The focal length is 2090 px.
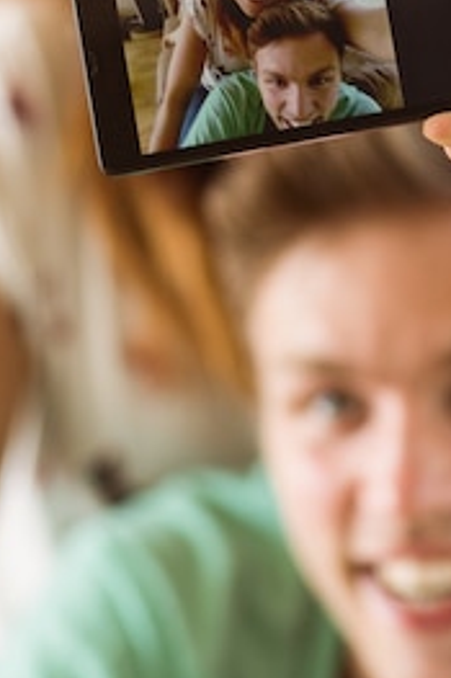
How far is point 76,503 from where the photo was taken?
1498 millimetres

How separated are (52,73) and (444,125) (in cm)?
80

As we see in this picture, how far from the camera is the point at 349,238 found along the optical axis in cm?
108

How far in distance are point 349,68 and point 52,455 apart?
2.90 ft

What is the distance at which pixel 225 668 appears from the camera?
1.13m

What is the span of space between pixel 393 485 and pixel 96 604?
0.22 m

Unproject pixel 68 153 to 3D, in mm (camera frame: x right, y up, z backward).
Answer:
(-105, 125, -1407)

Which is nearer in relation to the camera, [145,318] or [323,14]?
[323,14]

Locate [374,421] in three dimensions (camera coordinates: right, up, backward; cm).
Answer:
(7, -4, -105)

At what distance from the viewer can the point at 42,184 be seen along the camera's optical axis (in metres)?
1.41

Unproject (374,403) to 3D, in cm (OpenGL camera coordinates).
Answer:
(7, -3, -105)

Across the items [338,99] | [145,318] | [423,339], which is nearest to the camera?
[338,99]

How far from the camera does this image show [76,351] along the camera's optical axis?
144cm

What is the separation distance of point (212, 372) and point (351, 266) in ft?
1.24

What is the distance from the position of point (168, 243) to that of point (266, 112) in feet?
2.14

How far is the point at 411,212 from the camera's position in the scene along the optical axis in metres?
1.07

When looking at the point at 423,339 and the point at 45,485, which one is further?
the point at 45,485

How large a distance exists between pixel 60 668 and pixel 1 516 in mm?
536

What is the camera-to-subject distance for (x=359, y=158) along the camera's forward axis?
1087mm

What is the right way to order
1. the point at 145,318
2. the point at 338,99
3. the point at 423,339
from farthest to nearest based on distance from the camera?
the point at 145,318
the point at 423,339
the point at 338,99

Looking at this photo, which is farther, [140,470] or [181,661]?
[140,470]

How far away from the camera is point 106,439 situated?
1.47 meters

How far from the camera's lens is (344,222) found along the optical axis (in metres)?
1.09
